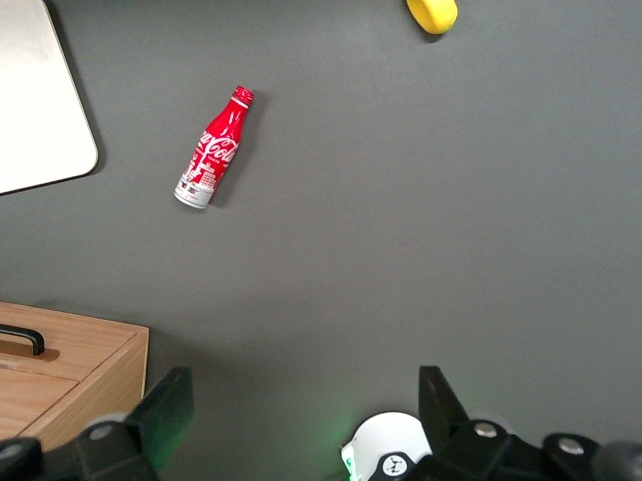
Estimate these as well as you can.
**Question:** Before I do anything, I need to know how wide the bottle is.
**Answer:** 2.0 inches

**Question:** length the bottle please
**Answer:** 7.4 inches

**Question:** Depth of the bottle from the viewer?
**Answer:** 21.7 inches

